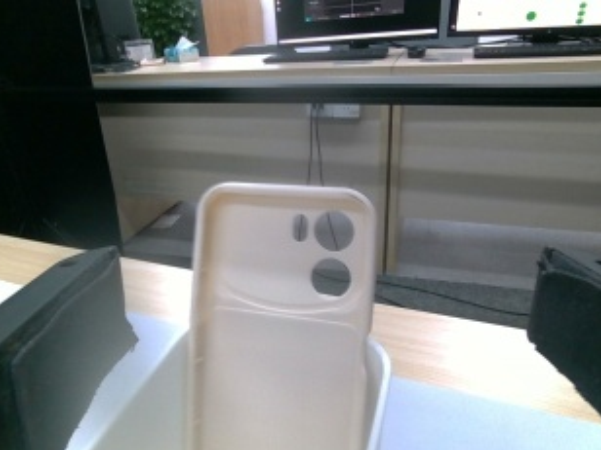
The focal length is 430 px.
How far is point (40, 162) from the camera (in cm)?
140.8
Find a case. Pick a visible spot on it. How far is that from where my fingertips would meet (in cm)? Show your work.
Where the fingertips would meet: pixel (321, 257), depth ≈ 11.2 cm
Case: pixel (289, 369), depth ≈ 19.7 cm
Ahead = object depth - fingertip depth = 19.7 - 11.2 = 8.5 cm
Right of the fingertips ≈ -0.8 cm
Down from the fingertips ≈ 5.7 cm
Straight-line distance = √(ahead² + right² + down²) = √(8.5² + (-0.8)² + 5.7²) = 10.3 cm
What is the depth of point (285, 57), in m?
1.485
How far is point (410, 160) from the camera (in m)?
1.337
